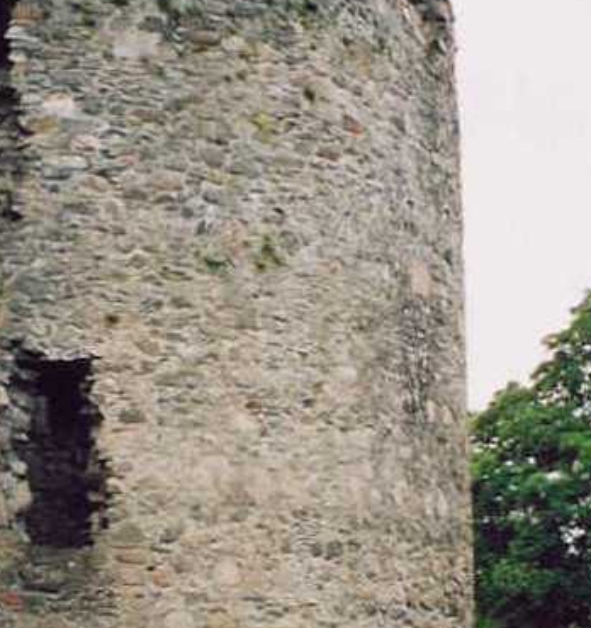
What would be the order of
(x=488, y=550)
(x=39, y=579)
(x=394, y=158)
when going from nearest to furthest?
(x=39, y=579) → (x=394, y=158) → (x=488, y=550)

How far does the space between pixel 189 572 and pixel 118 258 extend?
2548 millimetres

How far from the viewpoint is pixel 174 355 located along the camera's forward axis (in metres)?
14.1

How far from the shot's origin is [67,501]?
14.1 m

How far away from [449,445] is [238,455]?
9.60 ft

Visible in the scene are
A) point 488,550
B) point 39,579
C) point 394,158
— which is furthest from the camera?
point 488,550

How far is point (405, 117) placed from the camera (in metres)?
16.3

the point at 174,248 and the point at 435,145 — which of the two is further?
the point at 435,145

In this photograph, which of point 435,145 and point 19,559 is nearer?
point 19,559

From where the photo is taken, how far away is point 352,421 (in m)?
14.7

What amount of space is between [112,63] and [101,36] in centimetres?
25

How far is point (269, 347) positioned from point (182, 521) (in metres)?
1.64

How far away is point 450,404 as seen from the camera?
16477mm

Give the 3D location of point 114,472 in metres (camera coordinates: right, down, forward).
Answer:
(-1.39, 1.22, 13.73)

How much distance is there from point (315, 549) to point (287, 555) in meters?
0.27

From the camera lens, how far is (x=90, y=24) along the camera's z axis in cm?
1465

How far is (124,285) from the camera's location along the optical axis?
1411 cm

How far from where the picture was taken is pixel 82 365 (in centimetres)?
1400

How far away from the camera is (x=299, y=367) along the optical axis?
1451cm

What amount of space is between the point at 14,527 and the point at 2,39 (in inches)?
171

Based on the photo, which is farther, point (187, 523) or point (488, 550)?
point (488, 550)

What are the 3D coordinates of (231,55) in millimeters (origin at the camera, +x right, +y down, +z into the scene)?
(-532, -2163, 14958)

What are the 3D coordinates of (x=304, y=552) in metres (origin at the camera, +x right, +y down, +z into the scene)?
(0.07, 1.89, 14.12)
